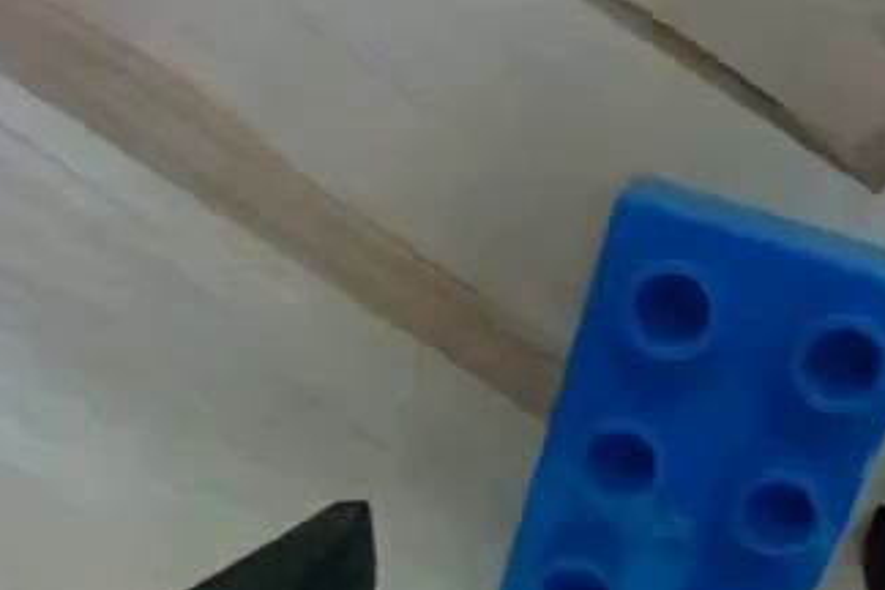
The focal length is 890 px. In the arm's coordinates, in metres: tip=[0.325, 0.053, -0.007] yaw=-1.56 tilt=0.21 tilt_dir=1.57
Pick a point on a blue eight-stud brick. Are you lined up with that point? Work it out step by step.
Blue eight-stud brick: pixel (708, 525)
Where the gripper would land: (648, 545)
Offset right in the picture ≈ 0.007 m
Offset up in the picture ≈ 0.013 m
Picture right, in the arm's axes = (cos(yaw), sin(yaw)) = (cos(-1.56), sin(-1.56)) = (0.011, -1.000)
Picture up, in the arm's axes = (-sin(yaw), cos(yaw)) = (1.000, 0.011)
Move = offset right · picture right + offset up · picture up = 0.007 · (0.011, -1.000) + 0.013 · (1.000, 0.011) = (0.013, -0.007) m
New position = tip + move = (0.325, 0.053) + (0.013, -0.007) = (0.338, 0.046) m
Length of the move = √(0.013² + (-0.007)²) = 0.015 m
Lined up (within 0.02 m)? 0.015 < 0.02, so yes
